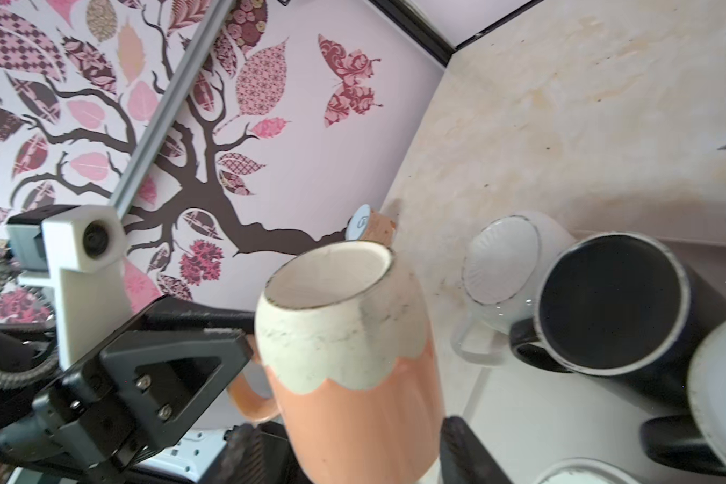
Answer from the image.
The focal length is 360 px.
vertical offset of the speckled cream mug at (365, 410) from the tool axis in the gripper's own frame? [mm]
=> down 29
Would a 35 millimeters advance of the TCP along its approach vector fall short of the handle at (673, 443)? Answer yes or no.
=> Yes
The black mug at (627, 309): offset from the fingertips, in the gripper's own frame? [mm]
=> right 147 / down 30 / forward 87
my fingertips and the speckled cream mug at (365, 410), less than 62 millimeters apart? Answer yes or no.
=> Yes
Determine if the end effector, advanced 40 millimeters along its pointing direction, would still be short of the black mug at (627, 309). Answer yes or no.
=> Yes
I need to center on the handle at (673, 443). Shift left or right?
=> right
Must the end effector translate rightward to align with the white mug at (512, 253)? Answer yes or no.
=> Yes
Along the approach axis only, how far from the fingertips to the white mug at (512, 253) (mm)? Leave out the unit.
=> 180
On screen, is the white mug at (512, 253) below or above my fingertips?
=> Above
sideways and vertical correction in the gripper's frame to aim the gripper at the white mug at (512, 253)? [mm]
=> right 130 / down 53
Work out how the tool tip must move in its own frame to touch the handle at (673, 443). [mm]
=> right 161 / down 79 / forward 51
